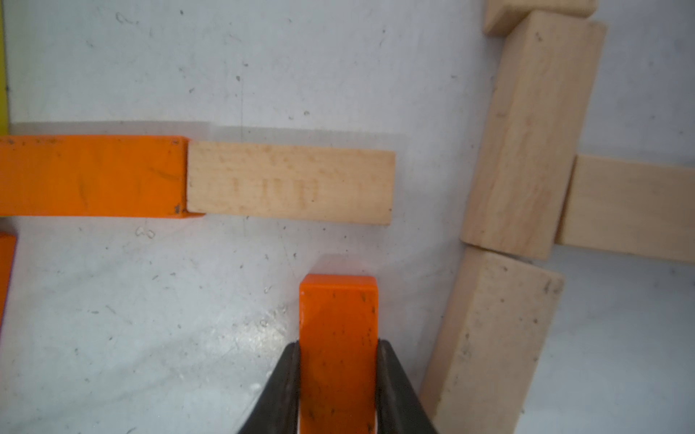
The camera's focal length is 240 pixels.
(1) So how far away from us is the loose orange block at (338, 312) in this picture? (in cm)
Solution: ~8.5 centimetres
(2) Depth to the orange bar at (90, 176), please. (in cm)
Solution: ~9.2 centimetres
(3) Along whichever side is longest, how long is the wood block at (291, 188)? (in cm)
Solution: ~7.6 centimetres
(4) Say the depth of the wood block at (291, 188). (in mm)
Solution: ~89 millimetres
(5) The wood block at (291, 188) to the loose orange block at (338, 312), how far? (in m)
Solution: ~0.044 metres
